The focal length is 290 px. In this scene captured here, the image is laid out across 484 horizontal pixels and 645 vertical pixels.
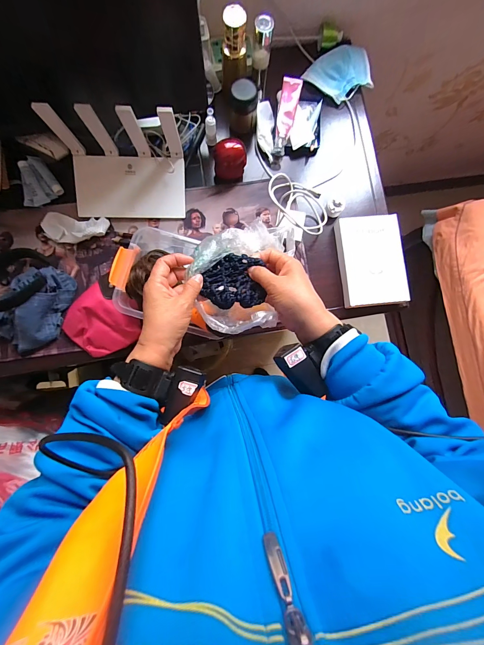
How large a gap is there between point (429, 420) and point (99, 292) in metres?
0.509

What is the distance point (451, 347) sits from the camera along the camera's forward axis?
3.298 ft

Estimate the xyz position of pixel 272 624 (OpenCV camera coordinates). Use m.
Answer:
(0.013, 0.125, 0.120)

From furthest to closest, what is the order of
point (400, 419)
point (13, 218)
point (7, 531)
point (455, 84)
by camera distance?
1. point (455, 84)
2. point (13, 218)
3. point (400, 419)
4. point (7, 531)

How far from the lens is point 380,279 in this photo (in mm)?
543

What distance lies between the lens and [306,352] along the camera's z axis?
1.116 ft

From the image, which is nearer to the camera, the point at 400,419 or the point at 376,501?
the point at 376,501

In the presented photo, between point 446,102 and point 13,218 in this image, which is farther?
point 446,102

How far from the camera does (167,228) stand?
571mm

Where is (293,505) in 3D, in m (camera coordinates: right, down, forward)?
(0.029, 0.104, 0.164)

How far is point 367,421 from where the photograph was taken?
241 mm

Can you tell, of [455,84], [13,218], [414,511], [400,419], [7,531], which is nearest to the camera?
[414,511]

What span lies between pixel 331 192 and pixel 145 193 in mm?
377

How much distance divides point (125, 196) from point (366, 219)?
464mm

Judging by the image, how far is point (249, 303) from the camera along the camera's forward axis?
0.362 metres

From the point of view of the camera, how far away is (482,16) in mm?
638

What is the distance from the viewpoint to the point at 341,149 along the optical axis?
0.606 metres

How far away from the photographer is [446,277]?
97.1 centimetres

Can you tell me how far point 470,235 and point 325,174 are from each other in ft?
1.975

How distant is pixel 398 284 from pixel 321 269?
0.144m

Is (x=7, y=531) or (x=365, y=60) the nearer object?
(x=7, y=531)

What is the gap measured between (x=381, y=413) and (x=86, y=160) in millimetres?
636

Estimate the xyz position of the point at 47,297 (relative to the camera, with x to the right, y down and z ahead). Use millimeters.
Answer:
(-342, -44, 509)
